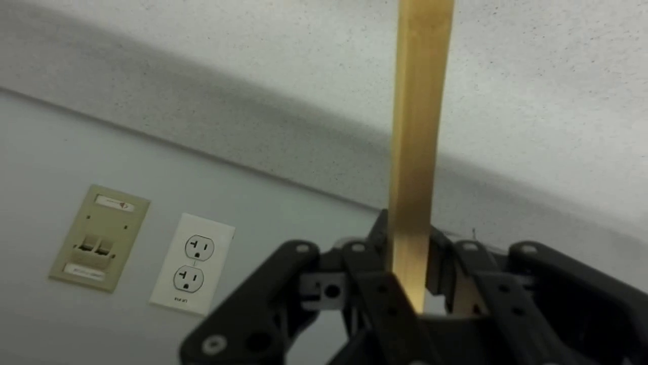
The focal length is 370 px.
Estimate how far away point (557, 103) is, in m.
0.393
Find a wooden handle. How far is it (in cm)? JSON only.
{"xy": [423, 14], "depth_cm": 11.0}
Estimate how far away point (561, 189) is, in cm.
57.5
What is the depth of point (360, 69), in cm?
41.2
